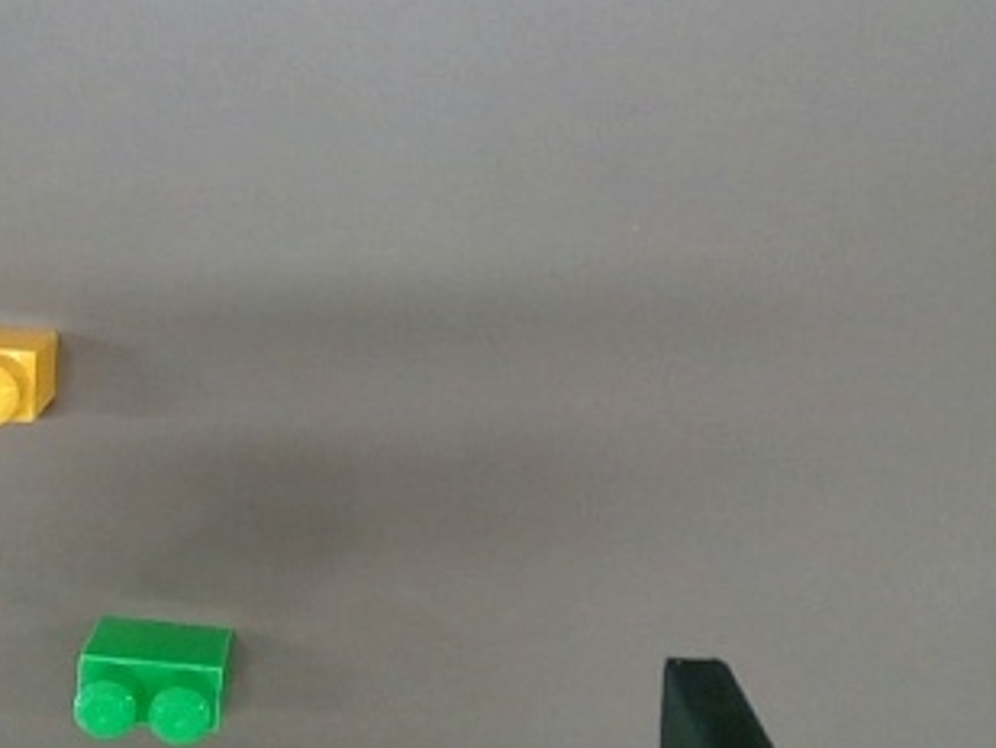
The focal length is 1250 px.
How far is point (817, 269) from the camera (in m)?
0.56
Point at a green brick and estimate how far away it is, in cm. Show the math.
Pixel: (149, 669)
Edges: (77, 674), (225, 687)
Span in pixels = √((225 - 77)² + (687 - 674)²) = 149 px
Actual span ≈ 6.5 cm
Depth = focal length · actual span / span in pixels = 1250 · 6.5 / 149 = 54.5 cm
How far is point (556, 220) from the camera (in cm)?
55.4
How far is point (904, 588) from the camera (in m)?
0.58
